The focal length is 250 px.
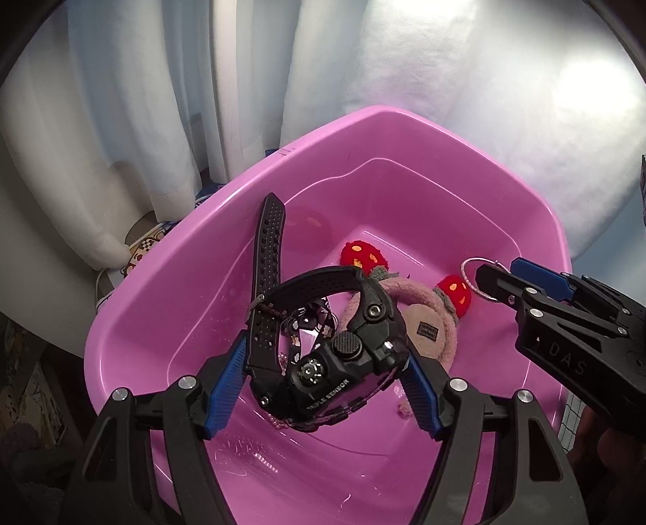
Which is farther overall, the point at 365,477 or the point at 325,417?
the point at 365,477

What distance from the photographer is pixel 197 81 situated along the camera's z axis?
27.7 centimetres

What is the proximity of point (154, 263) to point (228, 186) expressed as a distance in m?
0.07

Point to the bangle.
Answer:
(469, 279)

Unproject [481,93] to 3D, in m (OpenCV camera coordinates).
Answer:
(0.192, -0.209, 0.204)

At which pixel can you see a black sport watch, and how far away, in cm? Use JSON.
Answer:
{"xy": [335, 364], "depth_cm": 7.9}

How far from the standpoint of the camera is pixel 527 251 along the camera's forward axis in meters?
0.21

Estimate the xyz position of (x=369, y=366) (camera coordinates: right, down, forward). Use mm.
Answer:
(16, 36, 79)

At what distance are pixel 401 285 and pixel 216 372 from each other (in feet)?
0.80

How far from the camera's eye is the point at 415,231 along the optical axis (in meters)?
0.33

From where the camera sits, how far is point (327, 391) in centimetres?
7.9

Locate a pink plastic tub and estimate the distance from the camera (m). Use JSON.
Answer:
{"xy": [404, 129], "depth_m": 0.238}

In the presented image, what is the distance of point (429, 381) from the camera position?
0.07 m

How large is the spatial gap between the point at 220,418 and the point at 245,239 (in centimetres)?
12.2

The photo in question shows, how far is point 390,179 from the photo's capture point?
29.3cm

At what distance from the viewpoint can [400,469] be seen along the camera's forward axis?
0.573 ft

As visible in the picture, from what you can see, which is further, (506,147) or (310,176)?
(506,147)

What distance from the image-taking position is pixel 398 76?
19.3 cm

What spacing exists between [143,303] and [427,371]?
0.448ft
